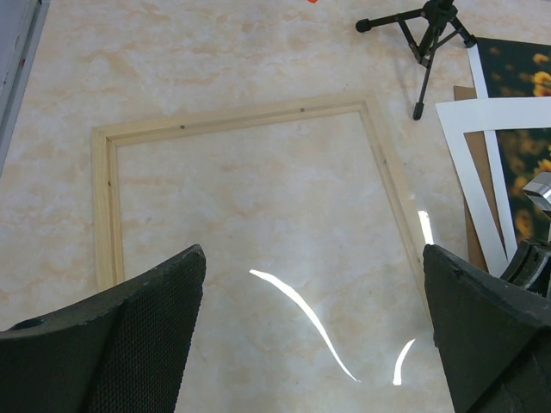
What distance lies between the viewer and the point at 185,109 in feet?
1.527

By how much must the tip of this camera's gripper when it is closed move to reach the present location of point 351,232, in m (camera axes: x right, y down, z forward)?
(0.069, 0.010, 0.257)

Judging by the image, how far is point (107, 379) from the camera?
3.21 inches

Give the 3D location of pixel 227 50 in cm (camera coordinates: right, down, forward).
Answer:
(-6.2, -20.8, 50.3)

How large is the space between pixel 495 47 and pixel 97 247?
0.586m

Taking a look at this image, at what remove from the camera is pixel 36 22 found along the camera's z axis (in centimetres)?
52.5

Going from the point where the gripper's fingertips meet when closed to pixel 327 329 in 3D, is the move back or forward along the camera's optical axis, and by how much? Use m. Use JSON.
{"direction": "forward", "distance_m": 0.220}

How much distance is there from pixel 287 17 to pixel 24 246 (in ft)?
1.409

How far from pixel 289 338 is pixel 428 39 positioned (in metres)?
0.399

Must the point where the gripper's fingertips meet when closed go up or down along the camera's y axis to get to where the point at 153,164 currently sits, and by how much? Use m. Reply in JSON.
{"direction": "up", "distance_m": 0.067}

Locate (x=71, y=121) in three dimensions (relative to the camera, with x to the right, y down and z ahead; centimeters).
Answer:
(-23.6, -9.9, 45.7)

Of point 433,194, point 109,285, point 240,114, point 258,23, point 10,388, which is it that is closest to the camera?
point 10,388

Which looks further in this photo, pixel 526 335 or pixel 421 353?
pixel 421 353

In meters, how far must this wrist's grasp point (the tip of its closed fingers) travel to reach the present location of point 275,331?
0.243

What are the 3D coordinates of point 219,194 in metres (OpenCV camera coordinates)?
(-0.060, -0.014, 0.423)

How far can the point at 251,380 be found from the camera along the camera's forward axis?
0.351 metres

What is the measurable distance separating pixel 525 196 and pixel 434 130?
0.137 m

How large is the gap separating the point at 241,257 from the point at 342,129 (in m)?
0.199

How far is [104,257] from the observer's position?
393 mm

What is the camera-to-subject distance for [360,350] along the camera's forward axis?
0.360 m

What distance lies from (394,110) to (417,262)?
20.1cm

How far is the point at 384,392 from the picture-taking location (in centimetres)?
34.5

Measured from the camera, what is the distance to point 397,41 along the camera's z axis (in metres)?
0.513

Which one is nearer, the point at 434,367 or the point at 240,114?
the point at 434,367

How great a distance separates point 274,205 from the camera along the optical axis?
41.8 centimetres

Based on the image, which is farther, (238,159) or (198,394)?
(238,159)

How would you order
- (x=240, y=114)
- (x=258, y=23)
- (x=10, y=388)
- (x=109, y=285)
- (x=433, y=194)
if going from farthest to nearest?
(x=258, y=23) → (x=240, y=114) → (x=433, y=194) → (x=109, y=285) → (x=10, y=388)
